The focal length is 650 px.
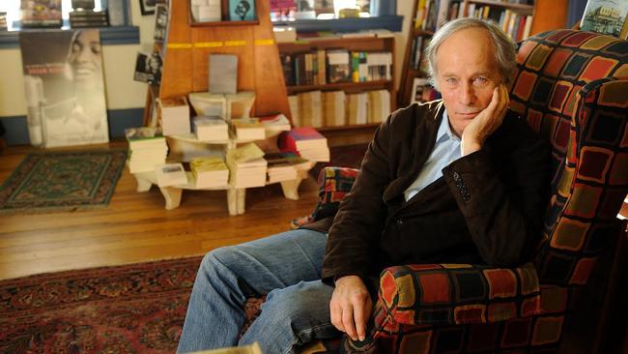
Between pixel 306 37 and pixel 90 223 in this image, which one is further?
pixel 306 37

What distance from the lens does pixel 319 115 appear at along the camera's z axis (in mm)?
4770

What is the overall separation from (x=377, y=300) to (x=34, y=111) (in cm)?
364

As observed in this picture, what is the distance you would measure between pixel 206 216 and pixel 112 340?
1.17 meters

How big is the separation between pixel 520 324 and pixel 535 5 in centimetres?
257

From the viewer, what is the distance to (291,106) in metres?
4.65

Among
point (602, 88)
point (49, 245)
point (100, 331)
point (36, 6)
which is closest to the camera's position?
point (602, 88)

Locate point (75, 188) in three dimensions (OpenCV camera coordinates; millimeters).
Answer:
(-1382, 64, 3742)

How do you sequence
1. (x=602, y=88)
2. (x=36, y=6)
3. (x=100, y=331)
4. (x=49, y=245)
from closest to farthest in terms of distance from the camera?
(x=602, y=88)
(x=100, y=331)
(x=49, y=245)
(x=36, y=6)

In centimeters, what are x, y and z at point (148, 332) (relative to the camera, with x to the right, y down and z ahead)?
(-61, 57, 237)

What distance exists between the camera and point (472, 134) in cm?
157

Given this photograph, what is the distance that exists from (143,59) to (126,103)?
1.69 ft

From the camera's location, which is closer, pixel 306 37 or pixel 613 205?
pixel 613 205

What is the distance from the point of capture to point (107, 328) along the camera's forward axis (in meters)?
2.38

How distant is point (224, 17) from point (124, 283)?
1.55m

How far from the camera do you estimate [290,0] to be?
4930mm

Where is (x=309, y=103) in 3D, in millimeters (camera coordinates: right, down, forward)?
(-32, -535, 4734)

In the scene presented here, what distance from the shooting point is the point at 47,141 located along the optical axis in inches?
177

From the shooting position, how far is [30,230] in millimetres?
3213

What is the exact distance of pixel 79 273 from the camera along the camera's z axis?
2777mm

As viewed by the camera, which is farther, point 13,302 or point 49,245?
point 49,245

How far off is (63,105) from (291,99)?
5.23ft

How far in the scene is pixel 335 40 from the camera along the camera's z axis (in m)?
4.77
